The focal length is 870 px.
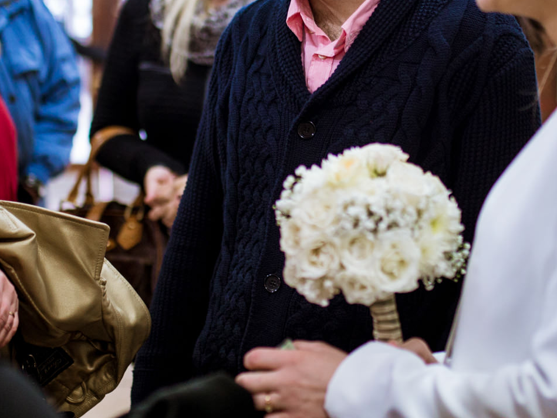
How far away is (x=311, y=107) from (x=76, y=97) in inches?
86.5

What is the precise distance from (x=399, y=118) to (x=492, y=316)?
0.45 metres

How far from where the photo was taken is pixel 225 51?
172cm

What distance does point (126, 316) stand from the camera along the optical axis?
159 cm

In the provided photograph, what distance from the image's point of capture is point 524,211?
105 centimetres

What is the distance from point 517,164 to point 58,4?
21.4 feet

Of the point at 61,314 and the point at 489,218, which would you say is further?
the point at 61,314

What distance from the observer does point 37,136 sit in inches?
131

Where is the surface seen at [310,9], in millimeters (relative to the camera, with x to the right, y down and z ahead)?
(60, -373, 1620)

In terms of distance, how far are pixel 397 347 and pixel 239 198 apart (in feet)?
1.70

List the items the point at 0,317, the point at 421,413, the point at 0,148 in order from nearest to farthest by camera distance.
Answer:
1. the point at 421,413
2. the point at 0,317
3. the point at 0,148

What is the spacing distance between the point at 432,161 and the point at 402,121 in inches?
3.2

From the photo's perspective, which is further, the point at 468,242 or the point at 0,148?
the point at 0,148

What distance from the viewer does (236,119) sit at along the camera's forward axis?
5.22 feet

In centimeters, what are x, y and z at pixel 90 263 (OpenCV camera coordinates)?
(-34, 10, 154)

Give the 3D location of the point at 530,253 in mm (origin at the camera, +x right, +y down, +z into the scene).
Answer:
(289, 50, 1050)

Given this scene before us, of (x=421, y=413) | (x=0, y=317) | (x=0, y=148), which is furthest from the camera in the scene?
(x=0, y=148)

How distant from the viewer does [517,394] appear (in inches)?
39.5

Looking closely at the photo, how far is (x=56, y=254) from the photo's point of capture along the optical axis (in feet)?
5.06

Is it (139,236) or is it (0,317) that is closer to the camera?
(0,317)

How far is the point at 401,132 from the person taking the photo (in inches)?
56.4

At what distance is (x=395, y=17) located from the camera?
148 cm

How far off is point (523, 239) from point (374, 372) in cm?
25
